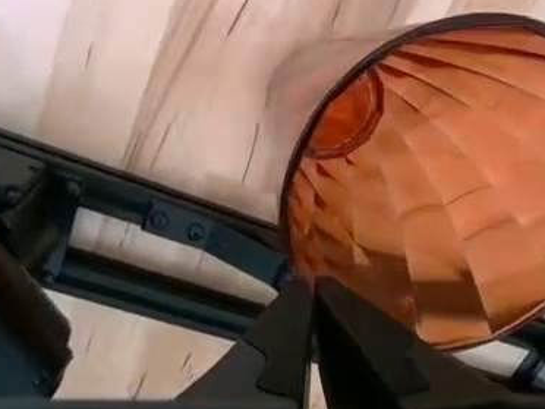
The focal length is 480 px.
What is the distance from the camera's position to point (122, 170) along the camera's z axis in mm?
265

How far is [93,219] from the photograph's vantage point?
0.273m

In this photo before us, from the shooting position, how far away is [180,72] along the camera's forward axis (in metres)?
0.249

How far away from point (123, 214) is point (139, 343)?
0.096m

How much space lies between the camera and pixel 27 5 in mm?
228

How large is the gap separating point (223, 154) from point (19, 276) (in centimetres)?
14.3

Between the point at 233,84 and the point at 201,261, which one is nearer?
the point at 233,84

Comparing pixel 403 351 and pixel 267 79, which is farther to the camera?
pixel 267 79

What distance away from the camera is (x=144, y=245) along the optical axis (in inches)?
11.16

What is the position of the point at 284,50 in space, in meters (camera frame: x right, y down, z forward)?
(0.006, -0.081, 0.251)

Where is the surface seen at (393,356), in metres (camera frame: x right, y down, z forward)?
(0.017, 0.021, 0.066)

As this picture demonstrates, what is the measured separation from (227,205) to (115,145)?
0.072 metres

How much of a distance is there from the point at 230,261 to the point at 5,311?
139 millimetres

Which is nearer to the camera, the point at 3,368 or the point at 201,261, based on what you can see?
the point at 3,368

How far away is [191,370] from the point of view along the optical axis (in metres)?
0.316

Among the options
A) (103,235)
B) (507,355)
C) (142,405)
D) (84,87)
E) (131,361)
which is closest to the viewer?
(142,405)

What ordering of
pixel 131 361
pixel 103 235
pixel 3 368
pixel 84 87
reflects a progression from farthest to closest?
pixel 131 361, pixel 103 235, pixel 84 87, pixel 3 368

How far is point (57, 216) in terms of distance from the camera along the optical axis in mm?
240

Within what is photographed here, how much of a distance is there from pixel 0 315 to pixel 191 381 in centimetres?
21.1

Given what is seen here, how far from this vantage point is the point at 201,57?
24.8 centimetres

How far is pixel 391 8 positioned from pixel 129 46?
0.137 meters

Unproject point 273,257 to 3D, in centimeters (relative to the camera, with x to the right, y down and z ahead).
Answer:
(0.0, 2.9, 26.0)

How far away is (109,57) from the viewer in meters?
0.242
